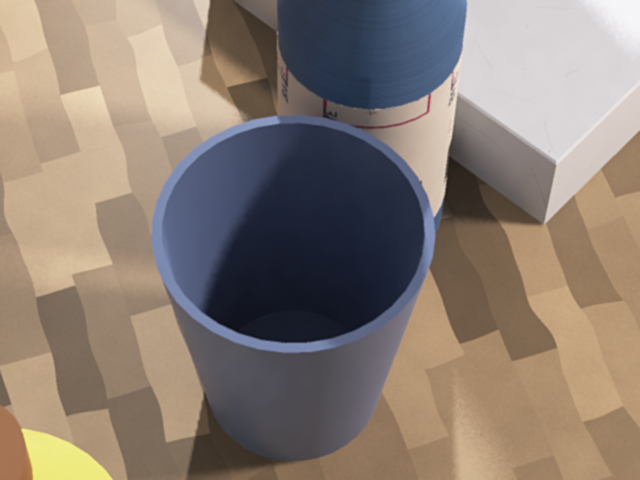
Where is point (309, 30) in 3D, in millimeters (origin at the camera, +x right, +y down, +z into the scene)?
(-3, -62, 538)

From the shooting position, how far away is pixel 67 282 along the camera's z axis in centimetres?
62.6

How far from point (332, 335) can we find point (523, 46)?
0.405ft

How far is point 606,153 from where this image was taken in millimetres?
649

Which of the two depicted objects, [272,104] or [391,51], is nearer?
[391,51]

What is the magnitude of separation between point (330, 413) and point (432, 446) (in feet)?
0.175

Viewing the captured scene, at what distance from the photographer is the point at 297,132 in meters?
0.551

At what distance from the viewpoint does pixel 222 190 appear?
559 millimetres

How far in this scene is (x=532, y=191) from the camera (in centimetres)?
63.2

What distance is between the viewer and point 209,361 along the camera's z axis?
1.757ft

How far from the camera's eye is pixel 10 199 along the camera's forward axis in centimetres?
64.5

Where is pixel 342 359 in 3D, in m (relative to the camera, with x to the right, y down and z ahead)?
(0.006, 0.034, 0.516)

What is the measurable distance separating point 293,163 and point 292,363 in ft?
0.251

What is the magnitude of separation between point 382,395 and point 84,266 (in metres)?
0.114

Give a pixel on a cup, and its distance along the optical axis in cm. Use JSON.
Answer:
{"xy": [293, 273], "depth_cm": 60.2}

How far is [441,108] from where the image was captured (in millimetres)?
568

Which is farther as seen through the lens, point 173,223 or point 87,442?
point 87,442

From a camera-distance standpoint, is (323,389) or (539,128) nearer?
(323,389)
